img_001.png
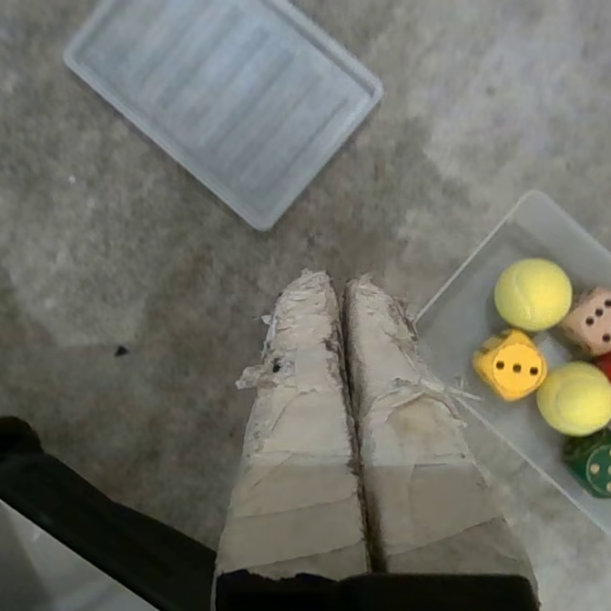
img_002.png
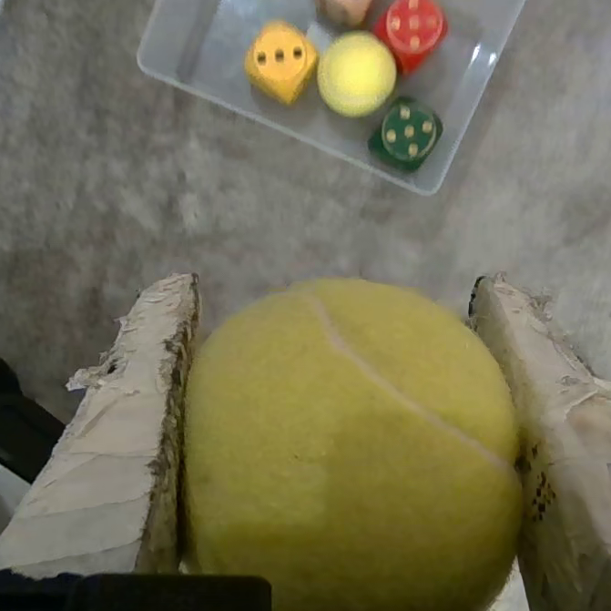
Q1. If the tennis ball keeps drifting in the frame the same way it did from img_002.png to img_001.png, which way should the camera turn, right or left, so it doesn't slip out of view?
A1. right

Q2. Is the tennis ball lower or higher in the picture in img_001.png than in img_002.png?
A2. lower

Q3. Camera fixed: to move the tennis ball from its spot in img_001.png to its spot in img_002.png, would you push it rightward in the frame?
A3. no

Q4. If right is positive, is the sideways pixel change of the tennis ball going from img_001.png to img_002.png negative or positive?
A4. negative

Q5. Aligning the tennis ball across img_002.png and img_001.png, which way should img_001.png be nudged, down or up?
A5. up

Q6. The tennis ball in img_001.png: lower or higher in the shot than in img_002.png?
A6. lower

